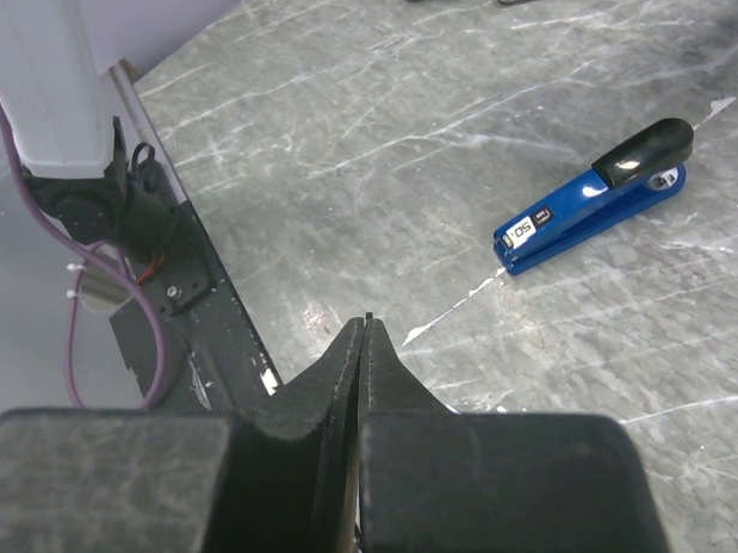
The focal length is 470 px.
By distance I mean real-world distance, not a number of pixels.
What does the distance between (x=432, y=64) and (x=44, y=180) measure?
355 millimetres

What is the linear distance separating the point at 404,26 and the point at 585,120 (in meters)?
0.23

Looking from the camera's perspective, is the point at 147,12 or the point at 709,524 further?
the point at 147,12

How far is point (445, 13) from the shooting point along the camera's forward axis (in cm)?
48.2

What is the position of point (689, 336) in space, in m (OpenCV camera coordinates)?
(0.218, 0.041, 0.310)

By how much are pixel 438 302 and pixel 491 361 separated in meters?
0.06

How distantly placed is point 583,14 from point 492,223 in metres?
0.23

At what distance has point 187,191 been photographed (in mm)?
513

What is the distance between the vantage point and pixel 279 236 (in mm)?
451

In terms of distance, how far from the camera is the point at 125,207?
42.3 centimetres

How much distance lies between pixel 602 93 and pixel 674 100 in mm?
55

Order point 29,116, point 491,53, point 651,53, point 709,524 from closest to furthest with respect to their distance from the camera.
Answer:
1. point 709,524
2. point 29,116
3. point 651,53
4. point 491,53

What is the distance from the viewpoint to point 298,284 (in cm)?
42.6

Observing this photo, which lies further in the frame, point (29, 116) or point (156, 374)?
point (156, 374)

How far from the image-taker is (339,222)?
435 mm

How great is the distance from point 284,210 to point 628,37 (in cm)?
35.1

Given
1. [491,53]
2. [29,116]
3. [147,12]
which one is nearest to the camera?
[29,116]

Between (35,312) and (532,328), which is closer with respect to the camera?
(532,328)

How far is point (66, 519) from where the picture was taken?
0.03 meters

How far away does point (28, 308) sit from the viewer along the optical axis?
20.51 inches

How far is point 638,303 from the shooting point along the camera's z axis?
0.33 meters

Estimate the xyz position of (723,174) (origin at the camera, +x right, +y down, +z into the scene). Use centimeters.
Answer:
(26.5, -7.6, 33.9)

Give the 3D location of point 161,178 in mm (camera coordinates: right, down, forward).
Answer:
(-231, -110, 525)
